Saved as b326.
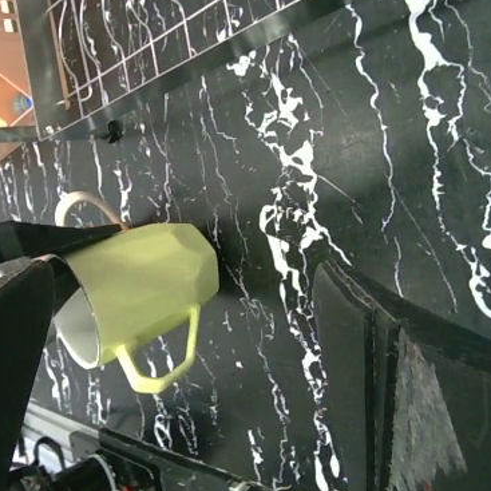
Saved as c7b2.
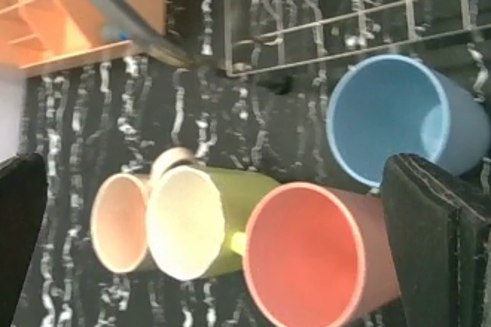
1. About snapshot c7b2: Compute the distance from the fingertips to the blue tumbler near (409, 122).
About 0.281 meters
